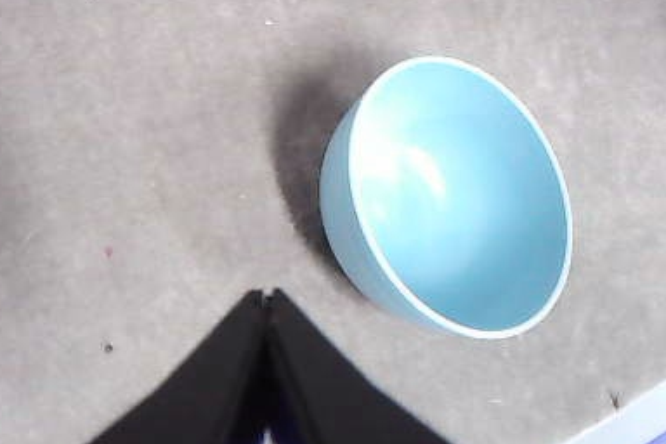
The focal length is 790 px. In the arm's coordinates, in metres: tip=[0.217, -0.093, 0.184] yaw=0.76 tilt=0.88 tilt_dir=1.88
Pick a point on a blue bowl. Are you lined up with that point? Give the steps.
Blue bowl: at (446, 208)
Where the gripper would land, going straight down: (25, 430)
Gap right in the image ≈ 0.186 m
Gap up in the image ≈ 0.107 m
Image right, in the arm's axes = (cos(yaw), sin(yaw)) = (cos(0.76), sin(0.76)) = (0.725, 0.689)
Image up, in the arm's axes = (-sin(yaw), cos(yaw)) = (-0.689, 0.725)
Move = gap right * image right + gap up * image up = 0.186 * (0.725, 0.689) + 0.107 * (-0.689, 0.725) = (0.061, 0.206) m
Target = tip + move = (0.217, -0.093) + (0.061, 0.206) = (0.278, 0.113) m
Distance to move = sqrt(0.061^2 + 0.206^2) = 0.215 m
Lined up (within 0.02 m)? 0.215 >= 0.02, so no
